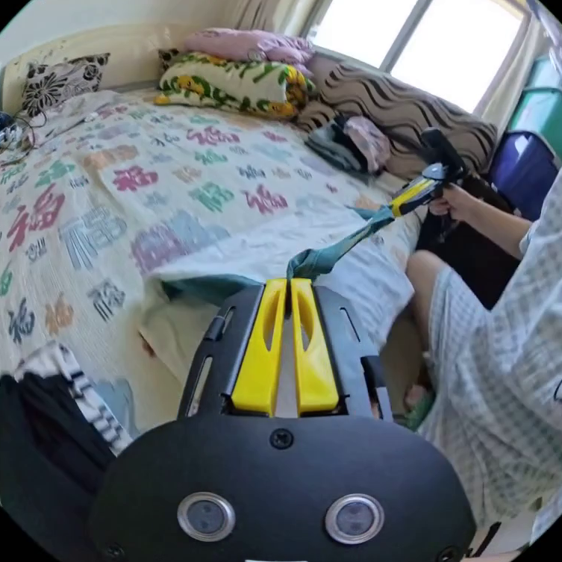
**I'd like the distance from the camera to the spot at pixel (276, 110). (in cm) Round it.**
99 cm

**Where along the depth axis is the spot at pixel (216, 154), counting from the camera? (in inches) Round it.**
24 in

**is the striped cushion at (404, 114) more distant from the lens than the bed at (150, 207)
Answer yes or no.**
yes

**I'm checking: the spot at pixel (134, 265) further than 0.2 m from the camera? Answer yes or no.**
yes

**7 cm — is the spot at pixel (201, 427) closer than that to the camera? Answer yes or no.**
yes

